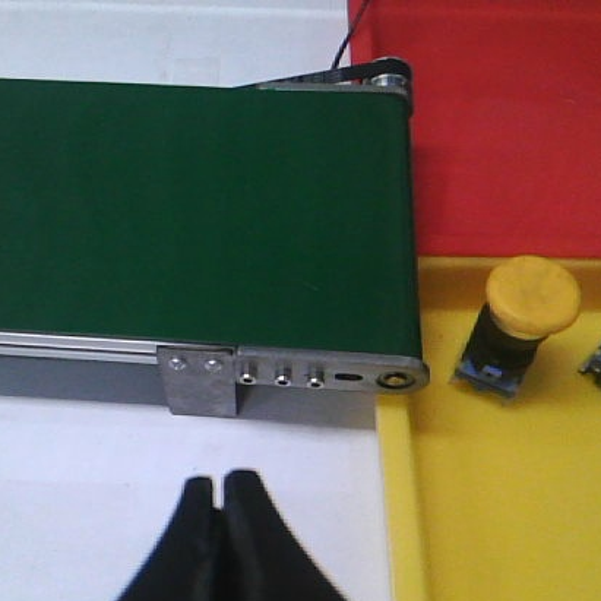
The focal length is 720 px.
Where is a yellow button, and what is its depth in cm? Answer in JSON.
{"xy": [534, 296], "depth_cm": 29.9}
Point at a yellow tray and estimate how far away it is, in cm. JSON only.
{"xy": [537, 511], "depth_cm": 33.1}
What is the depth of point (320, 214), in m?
0.331
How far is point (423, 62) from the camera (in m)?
0.472
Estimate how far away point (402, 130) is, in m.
0.355
